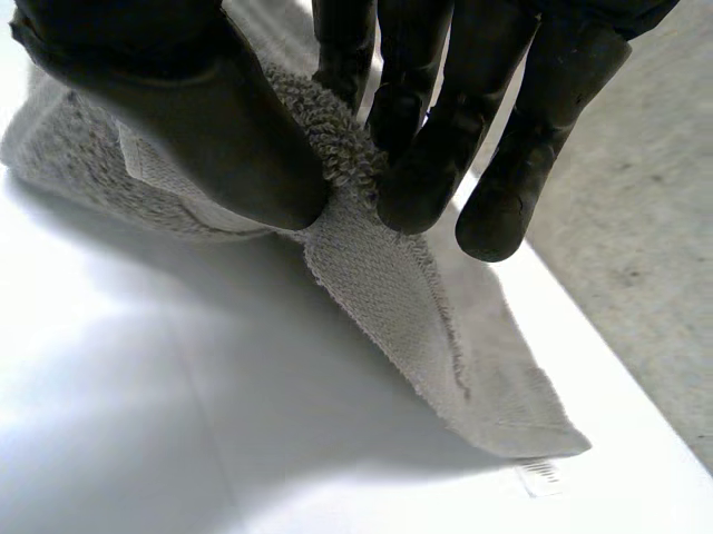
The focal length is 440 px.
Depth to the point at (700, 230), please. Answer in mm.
Around 494 millimeters

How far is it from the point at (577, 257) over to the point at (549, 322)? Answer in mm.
Around 144 millimeters

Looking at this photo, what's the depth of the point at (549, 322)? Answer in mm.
Around 485 millimeters

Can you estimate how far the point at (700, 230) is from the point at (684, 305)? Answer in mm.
Around 87 millimeters

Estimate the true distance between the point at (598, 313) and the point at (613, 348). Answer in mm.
Around 47 millimeters

